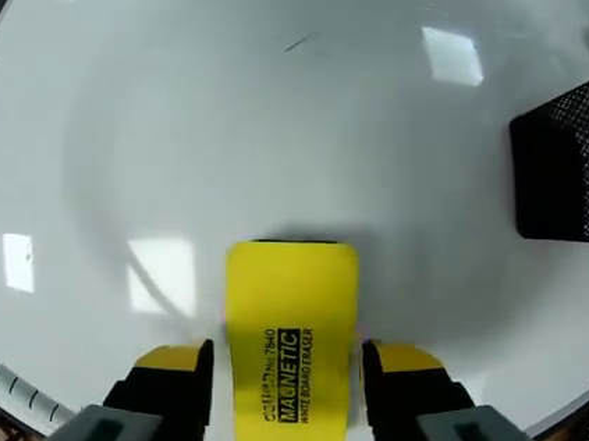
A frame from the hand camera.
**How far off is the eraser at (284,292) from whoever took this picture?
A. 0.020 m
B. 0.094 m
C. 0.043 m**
B. 0.094 m

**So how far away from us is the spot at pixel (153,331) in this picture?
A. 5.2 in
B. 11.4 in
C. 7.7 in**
A. 5.2 in

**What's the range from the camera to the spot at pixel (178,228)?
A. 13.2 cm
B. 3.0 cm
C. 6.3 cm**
A. 13.2 cm

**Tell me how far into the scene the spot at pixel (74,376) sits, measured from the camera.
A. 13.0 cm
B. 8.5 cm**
A. 13.0 cm

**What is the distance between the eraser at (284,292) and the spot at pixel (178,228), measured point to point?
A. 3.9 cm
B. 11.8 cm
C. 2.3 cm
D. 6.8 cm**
D. 6.8 cm

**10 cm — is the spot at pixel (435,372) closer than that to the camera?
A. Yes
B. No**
A. Yes

